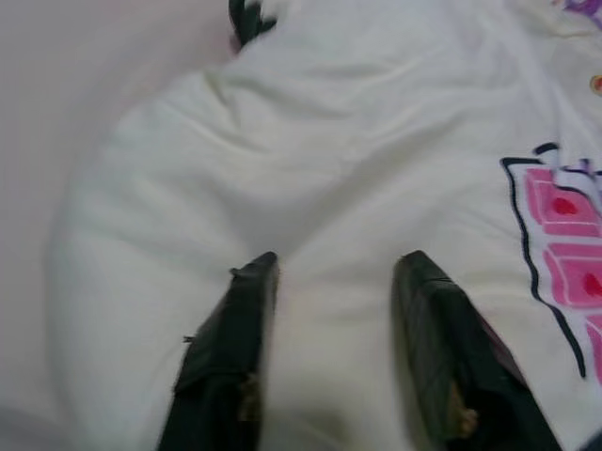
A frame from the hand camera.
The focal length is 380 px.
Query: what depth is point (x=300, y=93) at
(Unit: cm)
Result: About 14 centimetres.
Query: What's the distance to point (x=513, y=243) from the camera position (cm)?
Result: About 12 centimetres.
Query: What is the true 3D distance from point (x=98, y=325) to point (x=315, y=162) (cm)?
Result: About 8 centimetres.
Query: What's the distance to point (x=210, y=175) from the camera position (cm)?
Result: About 13 centimetres.
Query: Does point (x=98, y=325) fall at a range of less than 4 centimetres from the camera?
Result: No.
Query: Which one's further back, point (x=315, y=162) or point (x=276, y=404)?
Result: Point (x=315, y=162).
